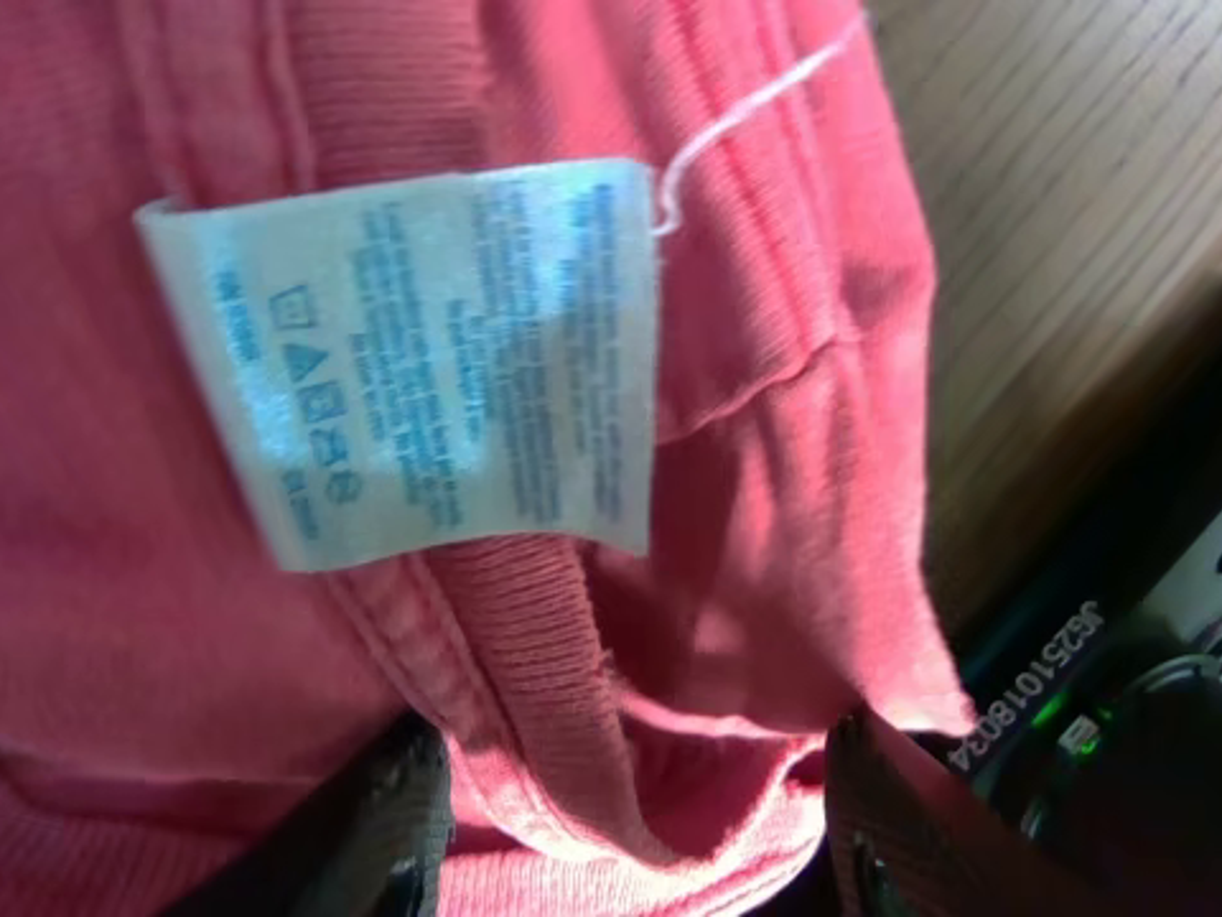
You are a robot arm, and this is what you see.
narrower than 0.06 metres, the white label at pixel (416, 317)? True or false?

True

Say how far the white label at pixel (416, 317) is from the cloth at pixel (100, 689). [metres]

0.043 metres

